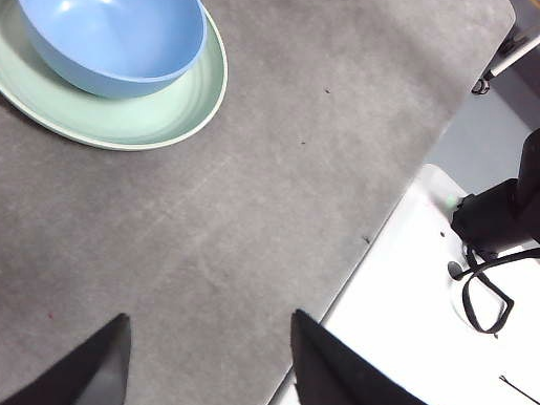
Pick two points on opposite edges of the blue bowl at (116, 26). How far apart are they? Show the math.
True span ~ 13.5 cm
Edges: (26, 28), (206, 28)
Apparent span = 206 - 26 = 180 px
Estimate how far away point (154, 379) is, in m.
0.306
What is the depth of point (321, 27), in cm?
53.2
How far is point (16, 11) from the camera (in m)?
0.365
